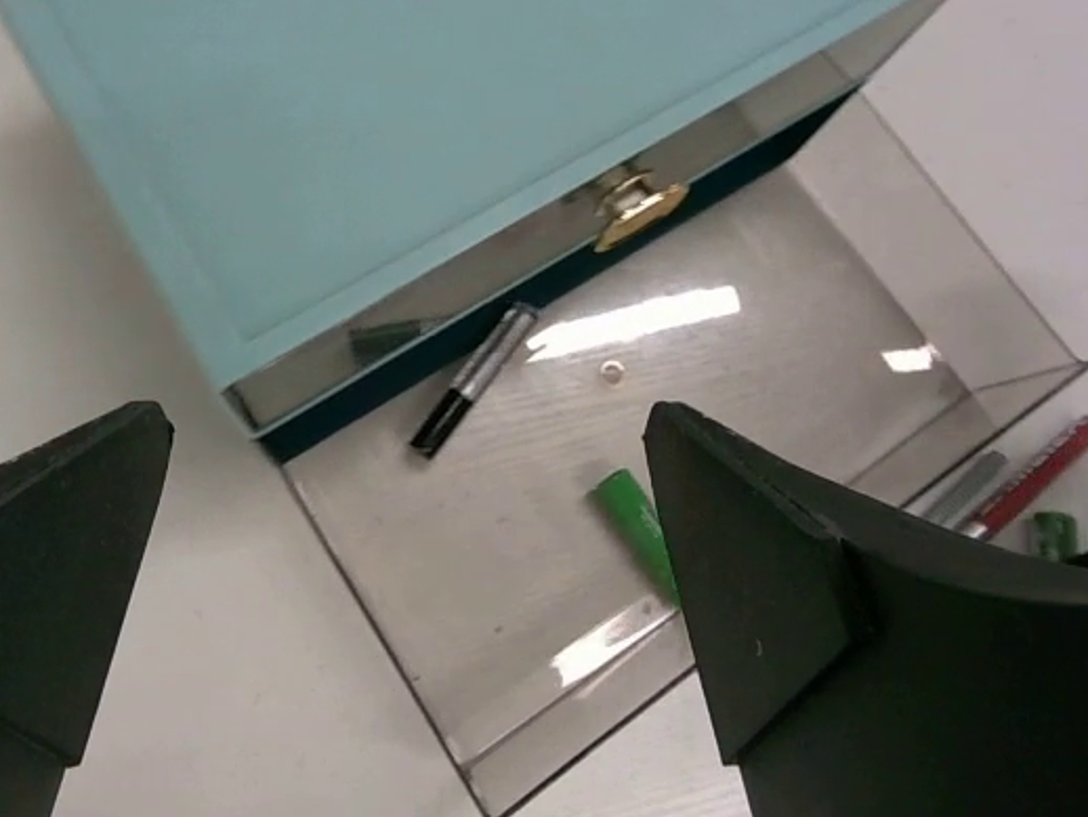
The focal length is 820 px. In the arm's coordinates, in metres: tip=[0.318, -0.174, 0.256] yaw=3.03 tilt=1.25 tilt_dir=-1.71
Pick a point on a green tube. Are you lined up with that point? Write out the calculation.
Green tube: pixel (620, 496)
Going straight down, the gripper lands at: (400, 554)
Gap right in the image ~ 0.102 m
Gap up in the image ~ 0.025 m
Image right, in the arm's axes = (cos(yaw), sin(yaw)) = (cos(3.03), sin(3.03)) = (-0.994, 0.111)
Image up, in the arm's axes = (-sin(yaw), cos(yaw)) = (-0.111, -0.994)
Move = gap right * image right + gap up * image up = 0.102 * (-0.994, 0.111) + 0.025 * (-0.111, -0.994) = (-0.104, -0.014) m
Goal = tip + move = (0.318, -0.174) + (-0.104, -0.014) = (0.214, -0.188) m
Length of the move = sqrt((-0.104)**2 + (-0.014)**2) = 0.105 m
Lined up (within 0.02 m)? 0.105 >= 0.02, so no
